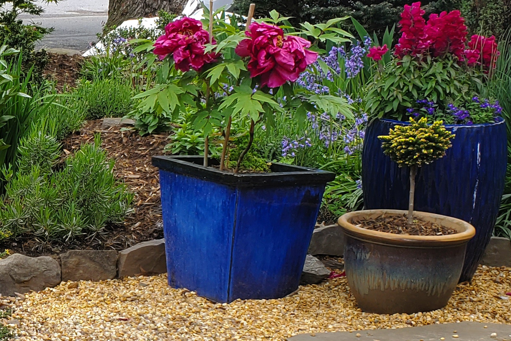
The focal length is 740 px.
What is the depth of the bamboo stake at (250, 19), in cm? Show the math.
Endpoints: (253, 3), (247, 30)
True span ≈ 13.0 cm
Span in the image = √((253 - 247)² + (30 - 3)²) = 28 px
Depth = focal length × true span / span in the image = 740 × 13.0 / 28 = 343.6 cm
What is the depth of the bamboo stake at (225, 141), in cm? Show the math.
Endpoints: (229, 116), (221, 170)
True span ≈ 25.9 cm
Span in the image = √((229 - 221)² + (170 - 116)²) = 55 px
Depth = focal length × true span / span in the image = 740 × 25.9 / 55 = 348.5 cm
